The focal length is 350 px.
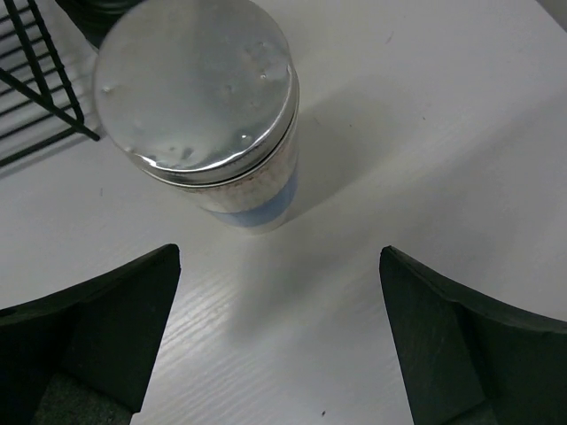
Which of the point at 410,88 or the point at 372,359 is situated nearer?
the point at 372,359

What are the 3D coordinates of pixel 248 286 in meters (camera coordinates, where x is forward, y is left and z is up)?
(0.229, 0.028, -0.050)

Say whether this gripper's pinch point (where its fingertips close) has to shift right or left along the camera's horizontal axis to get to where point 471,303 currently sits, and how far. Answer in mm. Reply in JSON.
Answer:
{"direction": "right", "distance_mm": 50}

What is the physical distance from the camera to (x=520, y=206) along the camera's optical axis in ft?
0.773

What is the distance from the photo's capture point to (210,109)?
0.306 ft

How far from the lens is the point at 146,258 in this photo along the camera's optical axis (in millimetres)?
125

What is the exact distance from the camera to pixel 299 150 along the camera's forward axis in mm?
245

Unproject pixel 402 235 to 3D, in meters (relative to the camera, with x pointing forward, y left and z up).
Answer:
(0.233, -0.075, -0.017)

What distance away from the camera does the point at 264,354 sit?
0.725ft

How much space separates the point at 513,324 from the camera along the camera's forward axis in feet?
0.222

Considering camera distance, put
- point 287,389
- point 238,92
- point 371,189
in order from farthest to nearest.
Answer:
point 371,189, point 287,389, point 238,92

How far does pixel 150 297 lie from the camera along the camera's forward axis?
0.121m

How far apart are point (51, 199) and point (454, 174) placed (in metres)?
0.282

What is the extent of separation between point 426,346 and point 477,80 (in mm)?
227

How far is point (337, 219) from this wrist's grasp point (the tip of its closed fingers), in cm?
9.5

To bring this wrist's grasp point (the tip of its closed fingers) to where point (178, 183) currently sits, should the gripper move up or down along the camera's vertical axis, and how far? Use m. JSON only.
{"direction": "up", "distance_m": 0.026}

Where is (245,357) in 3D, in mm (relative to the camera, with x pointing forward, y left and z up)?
(221, 29, -94)

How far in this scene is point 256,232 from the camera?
0.755 feet

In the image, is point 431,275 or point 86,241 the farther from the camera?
point 86,241

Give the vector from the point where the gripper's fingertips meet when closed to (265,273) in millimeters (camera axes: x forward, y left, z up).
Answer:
(81, 11, -23)

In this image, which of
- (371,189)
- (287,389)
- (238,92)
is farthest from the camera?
(371,189)

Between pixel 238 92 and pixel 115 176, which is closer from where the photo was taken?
pixel 238 92

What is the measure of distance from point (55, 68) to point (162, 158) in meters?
0.231

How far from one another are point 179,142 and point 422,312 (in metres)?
0.083

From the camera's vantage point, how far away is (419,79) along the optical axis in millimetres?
253

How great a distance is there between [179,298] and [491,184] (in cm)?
22.6

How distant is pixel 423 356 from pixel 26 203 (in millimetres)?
269
